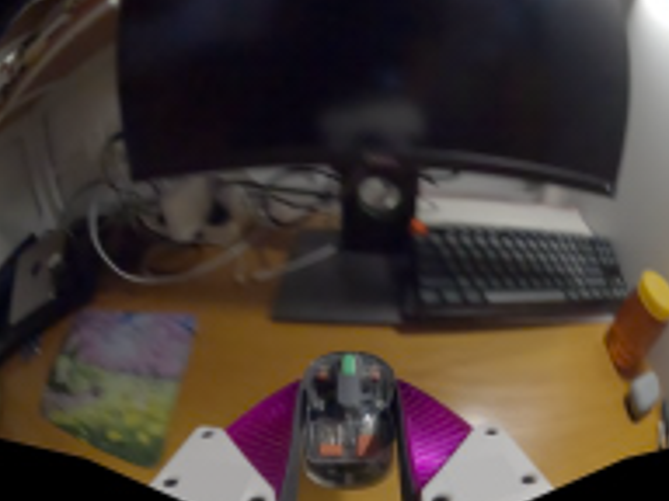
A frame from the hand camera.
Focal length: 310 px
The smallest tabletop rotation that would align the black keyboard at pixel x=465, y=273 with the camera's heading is 86 deg.
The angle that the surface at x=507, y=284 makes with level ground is 13 deg.
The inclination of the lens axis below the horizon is 37 deg.
